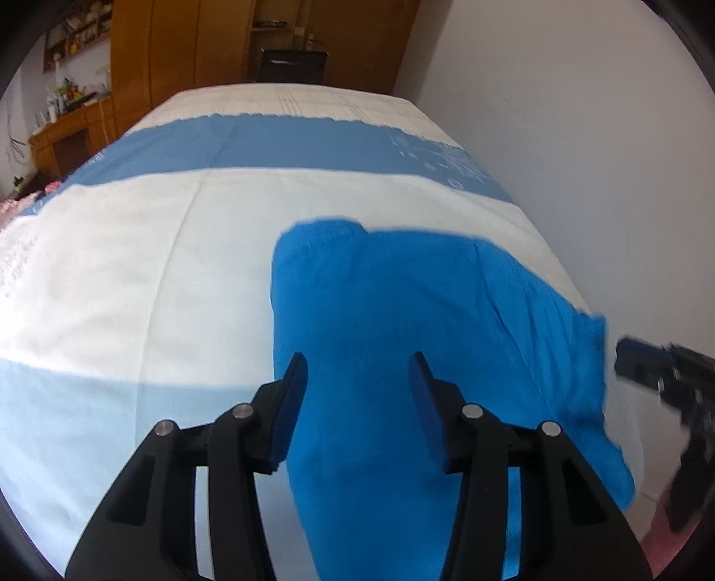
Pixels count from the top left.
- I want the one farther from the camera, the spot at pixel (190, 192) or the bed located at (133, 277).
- The spot at pixel (190, 192).
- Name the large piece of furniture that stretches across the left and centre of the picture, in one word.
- Bed
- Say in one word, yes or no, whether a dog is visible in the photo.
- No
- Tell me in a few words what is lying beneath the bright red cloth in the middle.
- The cloth is blue, not red.
